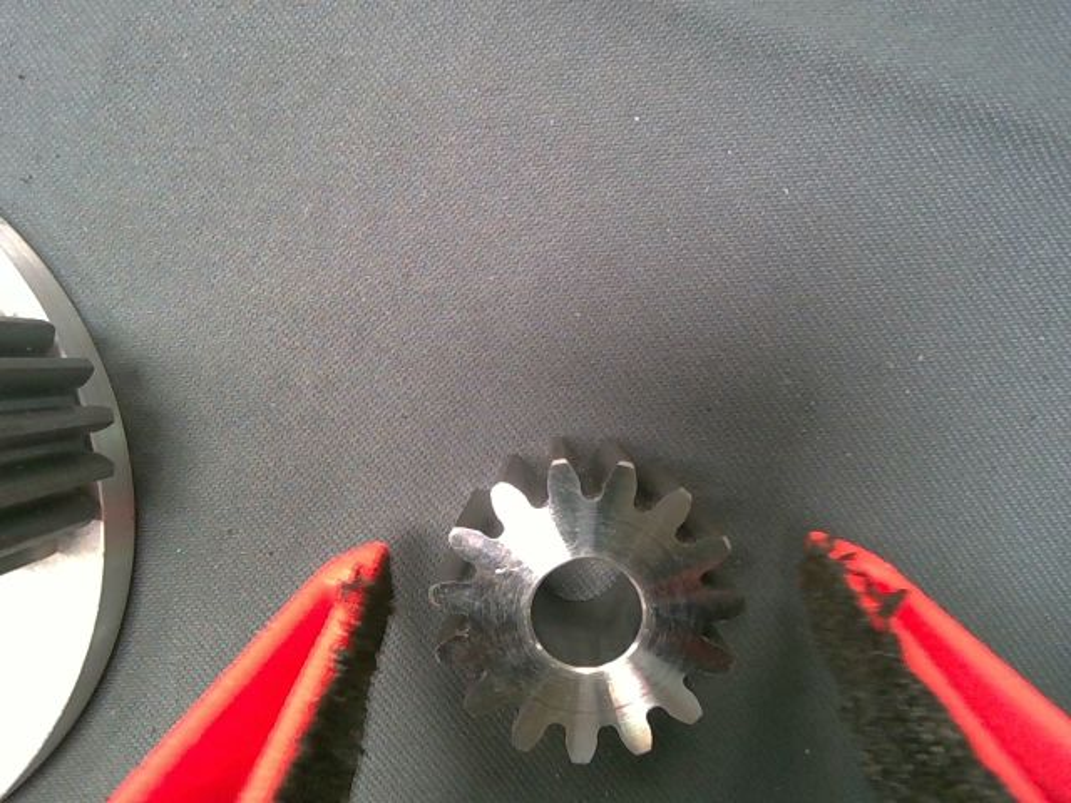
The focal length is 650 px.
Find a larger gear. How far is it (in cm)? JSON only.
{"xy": [496, 651], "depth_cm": 8.5}
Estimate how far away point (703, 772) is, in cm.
11.2
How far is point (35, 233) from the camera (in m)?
0.107
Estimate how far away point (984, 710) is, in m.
0.061
